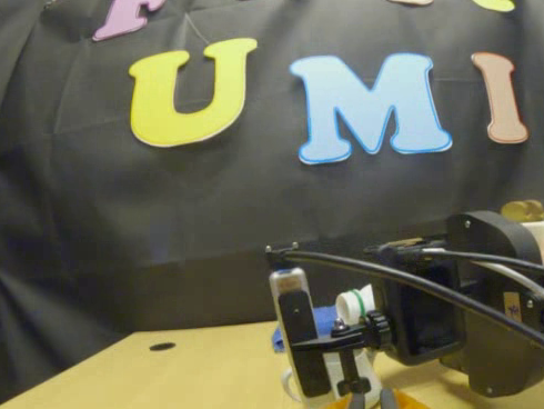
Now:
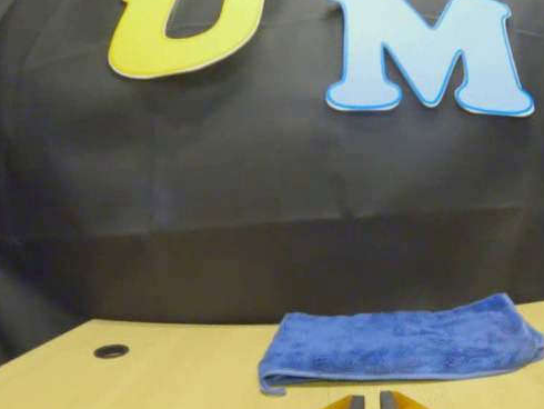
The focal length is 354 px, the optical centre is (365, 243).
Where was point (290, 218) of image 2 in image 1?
[283, 242]
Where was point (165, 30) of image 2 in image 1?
[174, 105]
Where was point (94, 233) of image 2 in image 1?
[138, 263]
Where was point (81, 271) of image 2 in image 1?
[127, 293]
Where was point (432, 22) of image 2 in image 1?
[370, 85]
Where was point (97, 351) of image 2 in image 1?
[151, 347]
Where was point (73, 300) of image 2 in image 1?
[118, 319]
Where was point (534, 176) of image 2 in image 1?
[458, 194]
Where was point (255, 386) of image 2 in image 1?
[272, 349]
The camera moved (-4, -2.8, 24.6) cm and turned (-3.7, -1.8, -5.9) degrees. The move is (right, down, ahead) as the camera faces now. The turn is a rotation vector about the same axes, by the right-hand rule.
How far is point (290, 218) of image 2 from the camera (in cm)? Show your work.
Same point in image 1: (283, 242)
Lens distortion: small
Corrected for the turn = (283, 242) rotated by (3.7, 1.8, 5.9) degrees = (296, 211)
Parallax in y = 211 − 218 = -7 px, too small to triangulate
Depth ≈ 54.9 cm
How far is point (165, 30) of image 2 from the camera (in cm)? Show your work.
Same point in image 1: (174, 105)
Lens distortion: too large to triangulate
Depth ≈ 47.6 cm
